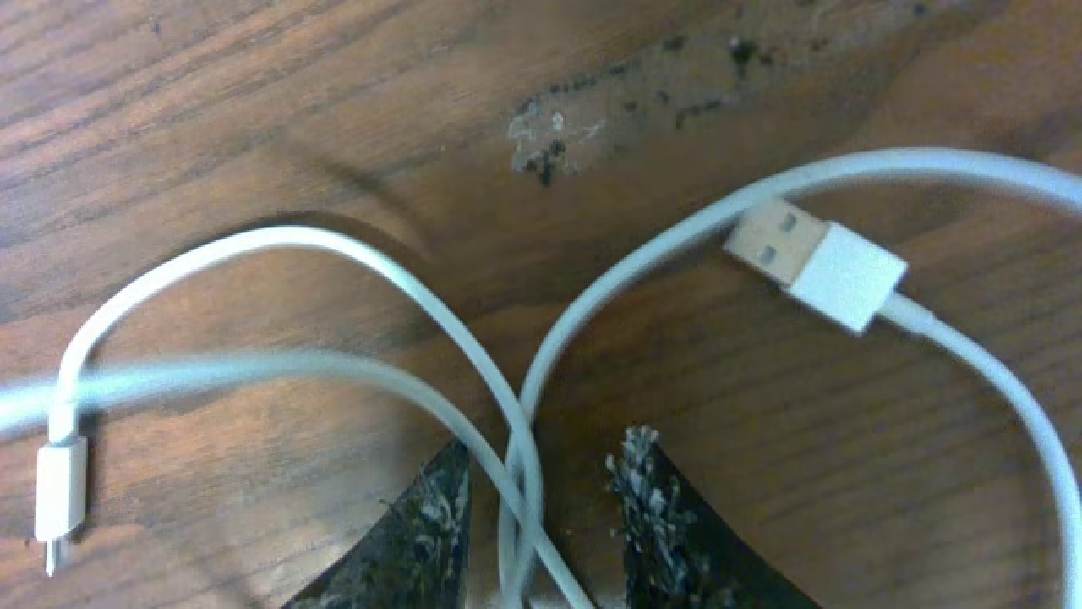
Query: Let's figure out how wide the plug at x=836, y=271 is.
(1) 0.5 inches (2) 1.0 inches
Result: 1
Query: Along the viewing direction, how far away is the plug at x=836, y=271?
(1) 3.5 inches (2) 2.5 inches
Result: 1
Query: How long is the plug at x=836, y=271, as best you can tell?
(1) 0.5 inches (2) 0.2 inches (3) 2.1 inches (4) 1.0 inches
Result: 4
